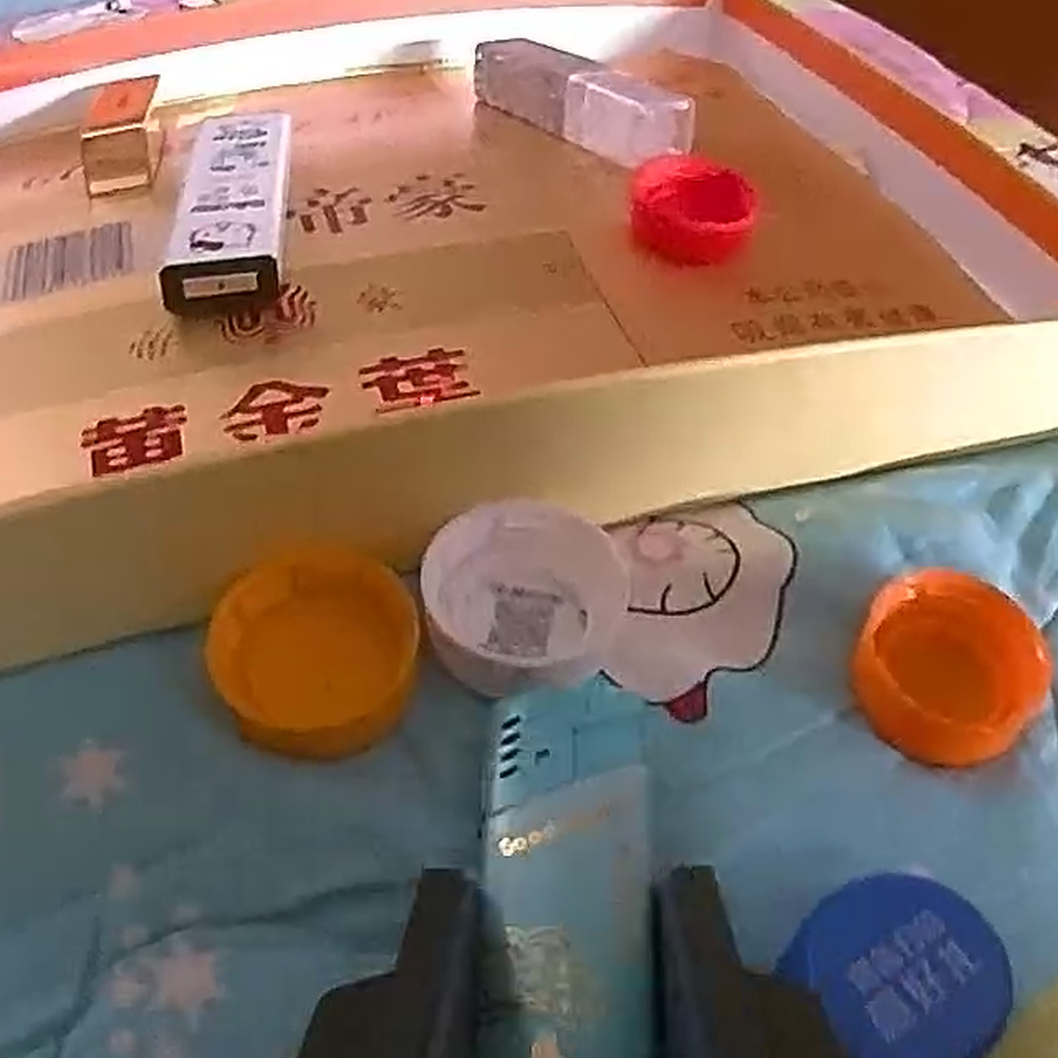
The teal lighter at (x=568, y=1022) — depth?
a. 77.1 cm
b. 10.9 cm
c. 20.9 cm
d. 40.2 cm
b. 10.9 cm
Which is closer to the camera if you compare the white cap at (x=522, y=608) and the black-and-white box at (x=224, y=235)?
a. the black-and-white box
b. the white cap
b. the white cap
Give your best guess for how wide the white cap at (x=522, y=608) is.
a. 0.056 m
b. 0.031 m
b. 0.031 m
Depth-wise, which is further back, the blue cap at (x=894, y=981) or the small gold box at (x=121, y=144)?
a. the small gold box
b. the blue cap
a. the small gold box
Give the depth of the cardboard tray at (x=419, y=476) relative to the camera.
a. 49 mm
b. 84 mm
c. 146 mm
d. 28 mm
c. 146 mm
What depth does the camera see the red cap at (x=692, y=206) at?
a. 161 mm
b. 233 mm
b. 233 mm
